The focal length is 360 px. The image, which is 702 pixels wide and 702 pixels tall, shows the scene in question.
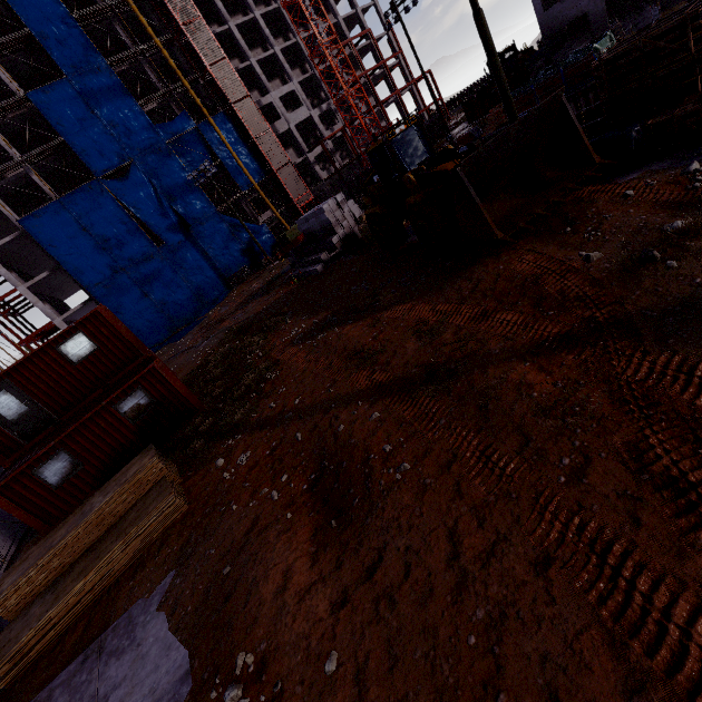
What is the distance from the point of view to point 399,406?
7341mm

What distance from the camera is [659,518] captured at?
142 inches

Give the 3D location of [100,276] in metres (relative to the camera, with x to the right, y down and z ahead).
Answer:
(-25.18, -7.43, 35.74)

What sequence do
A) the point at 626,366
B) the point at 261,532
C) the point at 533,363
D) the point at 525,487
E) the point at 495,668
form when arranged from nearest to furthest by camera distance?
the point at 495,668
the point at 525,487
the point at 626,366
the point at 533,363
the point at 261,532

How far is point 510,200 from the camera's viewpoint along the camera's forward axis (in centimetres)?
1063

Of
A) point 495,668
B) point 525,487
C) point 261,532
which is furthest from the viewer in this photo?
point 261,532

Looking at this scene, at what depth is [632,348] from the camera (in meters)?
5.33

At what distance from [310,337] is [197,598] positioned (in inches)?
355

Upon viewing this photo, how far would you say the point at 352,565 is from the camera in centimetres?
512

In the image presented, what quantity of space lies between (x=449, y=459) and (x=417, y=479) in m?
0.60

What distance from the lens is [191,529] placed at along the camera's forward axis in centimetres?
798

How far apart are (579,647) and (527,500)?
149cm

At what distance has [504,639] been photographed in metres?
3.55

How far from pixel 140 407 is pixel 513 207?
45.5ft

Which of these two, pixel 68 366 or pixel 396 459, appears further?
pixel 68 366

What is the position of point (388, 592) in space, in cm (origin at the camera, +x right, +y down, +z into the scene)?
(47, 306, 453)

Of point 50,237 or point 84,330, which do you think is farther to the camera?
point 50,237

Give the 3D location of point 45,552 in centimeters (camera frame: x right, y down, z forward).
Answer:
(-724, 477, 841)

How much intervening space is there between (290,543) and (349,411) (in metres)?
2.98

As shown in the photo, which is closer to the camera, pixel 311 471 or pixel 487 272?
pixel 311 471

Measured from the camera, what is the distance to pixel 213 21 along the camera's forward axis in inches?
1761

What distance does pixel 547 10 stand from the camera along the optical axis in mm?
29831

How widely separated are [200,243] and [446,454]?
41818mm
